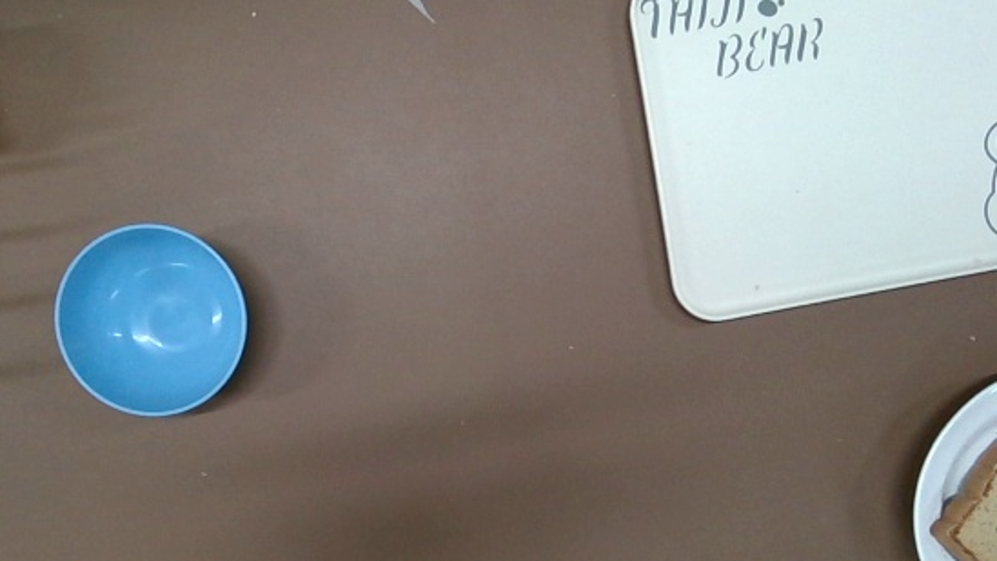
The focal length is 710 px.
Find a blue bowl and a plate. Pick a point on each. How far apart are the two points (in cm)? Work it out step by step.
Blue bowl: at (151, 309), depth ≈ 52.3 cm
Plate: at (970, 431), depth ≈ 52.0 cm
Offset in the image plane ≈ 61.8 cm
Depth offset = 52.3 - 52.0 = 0.3 cm
Distance = √(offset in the image plane² + depth offset²) = √(61.8² + 0.3²) = 61.8 cm
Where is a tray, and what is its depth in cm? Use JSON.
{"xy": [818, 71], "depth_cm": 51.9}
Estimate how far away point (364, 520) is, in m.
0.547
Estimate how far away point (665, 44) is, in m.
0.518
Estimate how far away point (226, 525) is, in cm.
54.8
